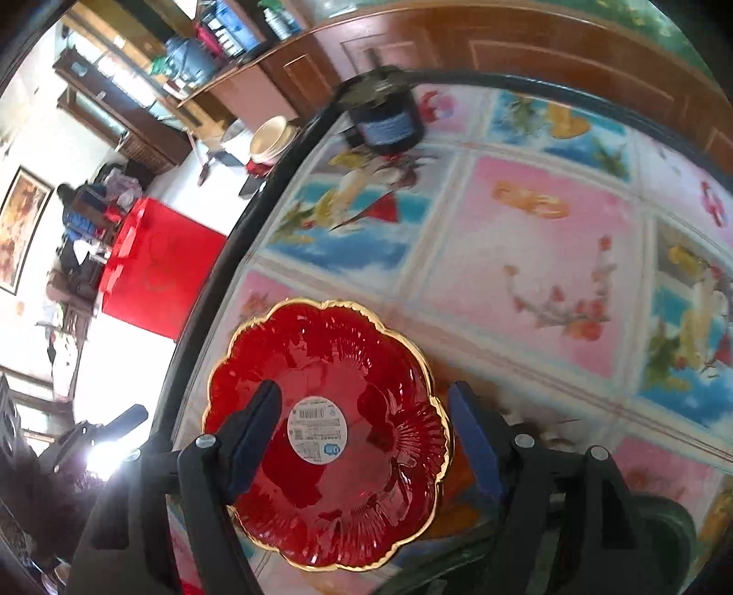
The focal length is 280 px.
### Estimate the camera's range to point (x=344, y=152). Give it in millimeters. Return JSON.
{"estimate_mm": 231}

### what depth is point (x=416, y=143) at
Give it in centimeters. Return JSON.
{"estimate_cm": 20.2}

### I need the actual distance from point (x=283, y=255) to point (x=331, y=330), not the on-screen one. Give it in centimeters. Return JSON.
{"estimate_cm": 9.6}

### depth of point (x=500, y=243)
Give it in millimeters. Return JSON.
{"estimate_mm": 153}

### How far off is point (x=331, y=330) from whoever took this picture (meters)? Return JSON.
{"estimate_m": 0.153}

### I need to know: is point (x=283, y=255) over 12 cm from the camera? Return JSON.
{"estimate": true}

